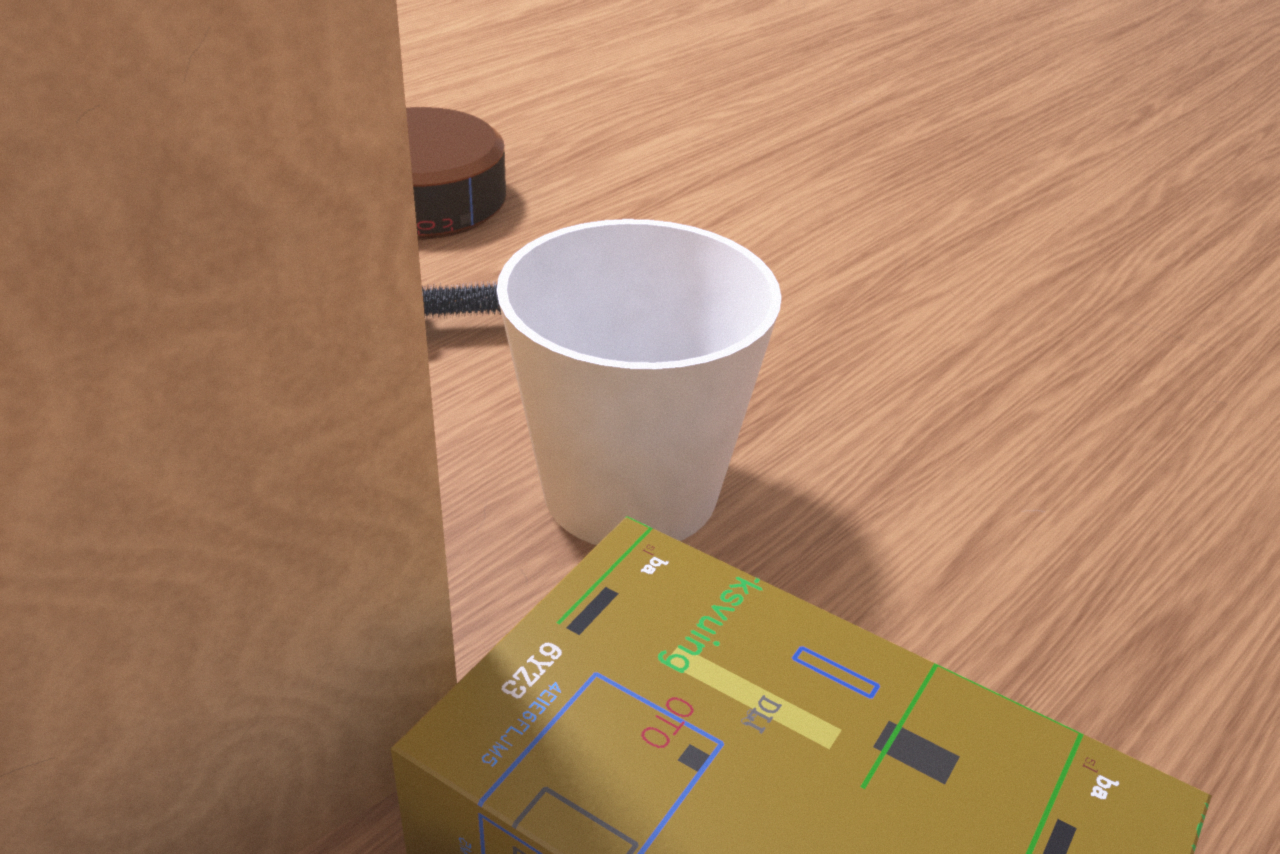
Operator: Depth check: which is nearer the camera, the cup seen at (634,411) or the spot at (434,793)?
Robot: the spot at (434,793)
Operator: What is the direct line distance between the cup seen at (634,411) and the spot at (434,793)?
Robot: ~13.1 cm
Operator: Quick one: depth of the spot at (804,677)?
Robot: ~28.5 cm
